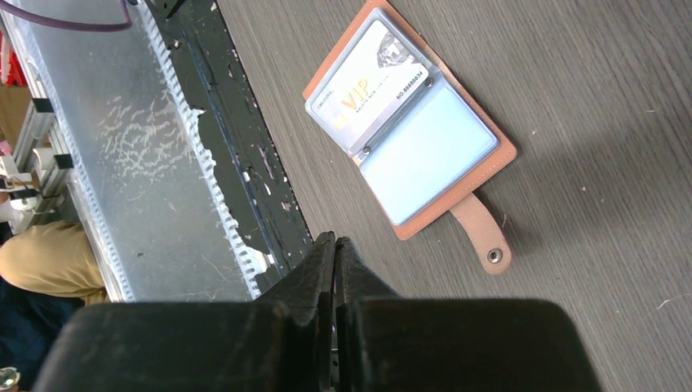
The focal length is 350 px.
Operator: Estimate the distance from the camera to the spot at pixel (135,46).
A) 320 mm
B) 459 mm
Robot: B) 459 mm
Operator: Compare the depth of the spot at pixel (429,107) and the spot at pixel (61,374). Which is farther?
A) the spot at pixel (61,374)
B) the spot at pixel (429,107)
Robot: B) the spot at pixel (429,107)
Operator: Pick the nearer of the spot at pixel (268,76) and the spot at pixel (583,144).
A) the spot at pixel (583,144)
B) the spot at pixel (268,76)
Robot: A) the spot at pixel (583,144)
